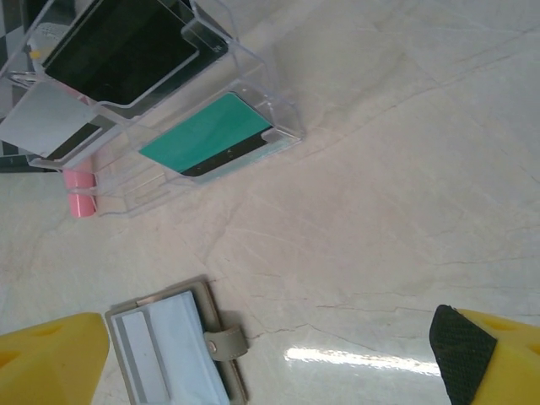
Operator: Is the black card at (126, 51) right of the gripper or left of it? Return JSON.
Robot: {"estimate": "left"}
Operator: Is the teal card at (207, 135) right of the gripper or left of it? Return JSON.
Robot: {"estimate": "left"}
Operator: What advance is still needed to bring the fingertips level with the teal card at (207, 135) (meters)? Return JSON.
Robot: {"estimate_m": 0.131}
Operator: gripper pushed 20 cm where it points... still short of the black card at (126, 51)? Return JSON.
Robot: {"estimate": false}
